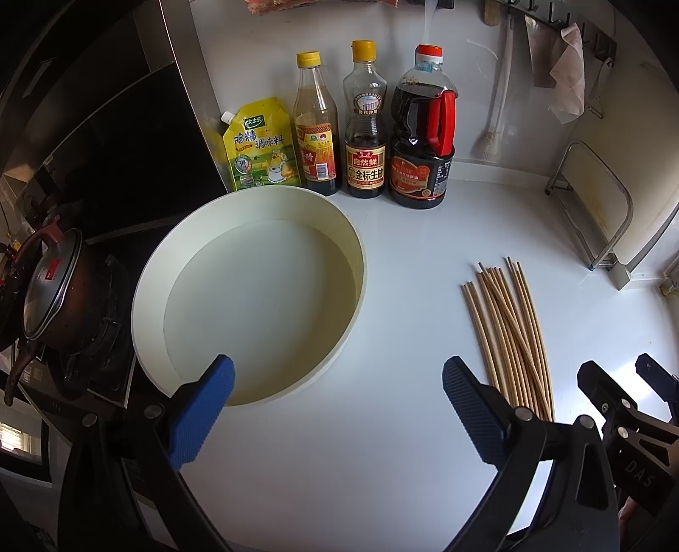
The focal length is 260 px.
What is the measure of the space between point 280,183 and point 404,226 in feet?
0.76

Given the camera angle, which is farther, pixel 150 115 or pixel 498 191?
pixel 498 191

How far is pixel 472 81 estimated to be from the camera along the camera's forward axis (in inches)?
11.15

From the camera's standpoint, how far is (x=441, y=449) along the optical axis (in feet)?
0.71

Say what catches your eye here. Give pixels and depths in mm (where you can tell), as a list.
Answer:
- round white basin (251,292): 309 mm
- yellow seasoning pouch (260,146): 393 mm
- dark pot (54,292)

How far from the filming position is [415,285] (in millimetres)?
326

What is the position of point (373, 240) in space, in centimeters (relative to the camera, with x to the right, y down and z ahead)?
(4.9, -6.5, 37.2)

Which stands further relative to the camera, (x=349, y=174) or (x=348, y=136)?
(x=349, y=174)

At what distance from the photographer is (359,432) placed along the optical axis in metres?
0.24

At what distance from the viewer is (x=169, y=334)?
283 millimetres

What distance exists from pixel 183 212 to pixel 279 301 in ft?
1.05

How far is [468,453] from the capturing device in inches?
8.23

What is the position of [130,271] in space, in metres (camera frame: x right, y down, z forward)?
(-0.403, -0.026, 0.383)

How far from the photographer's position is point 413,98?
0.845 feet

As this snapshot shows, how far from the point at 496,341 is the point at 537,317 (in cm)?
8.6

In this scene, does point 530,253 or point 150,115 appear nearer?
point 150,115

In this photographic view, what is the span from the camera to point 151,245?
0.42 metres

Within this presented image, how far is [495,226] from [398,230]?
176mm
